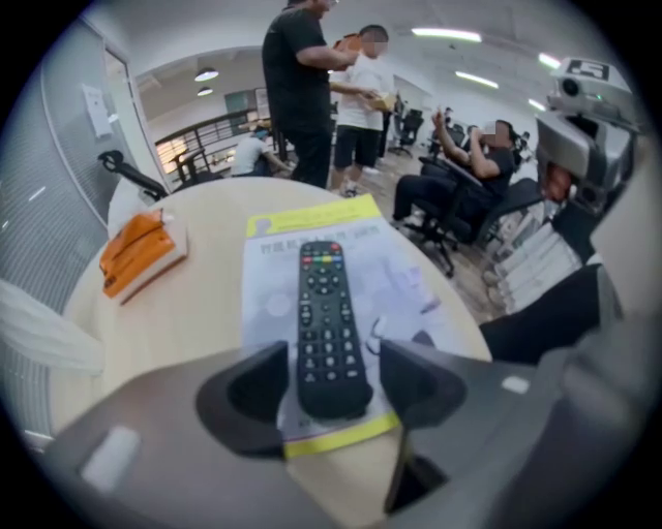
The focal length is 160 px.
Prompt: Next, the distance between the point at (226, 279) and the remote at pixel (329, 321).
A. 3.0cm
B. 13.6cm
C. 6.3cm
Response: B

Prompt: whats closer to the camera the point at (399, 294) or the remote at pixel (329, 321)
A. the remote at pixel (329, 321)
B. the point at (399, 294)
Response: A

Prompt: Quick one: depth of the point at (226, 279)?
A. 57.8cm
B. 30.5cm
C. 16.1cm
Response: C

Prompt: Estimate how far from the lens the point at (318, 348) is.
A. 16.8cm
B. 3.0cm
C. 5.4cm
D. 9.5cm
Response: D

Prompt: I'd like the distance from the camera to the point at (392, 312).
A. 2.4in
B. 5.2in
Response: B

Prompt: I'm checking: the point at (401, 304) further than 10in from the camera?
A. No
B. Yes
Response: A

